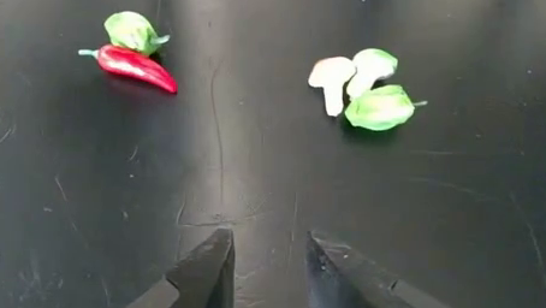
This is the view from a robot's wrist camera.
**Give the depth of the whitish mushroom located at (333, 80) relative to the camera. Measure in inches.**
9.5 inches

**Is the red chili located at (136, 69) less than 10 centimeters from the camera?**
nope

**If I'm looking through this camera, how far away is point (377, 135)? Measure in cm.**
24.4 centimeters

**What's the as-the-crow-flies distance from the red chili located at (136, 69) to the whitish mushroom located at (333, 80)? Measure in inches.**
4.7 inches

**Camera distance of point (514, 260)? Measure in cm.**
21.4 centimeters

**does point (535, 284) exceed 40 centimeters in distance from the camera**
nope

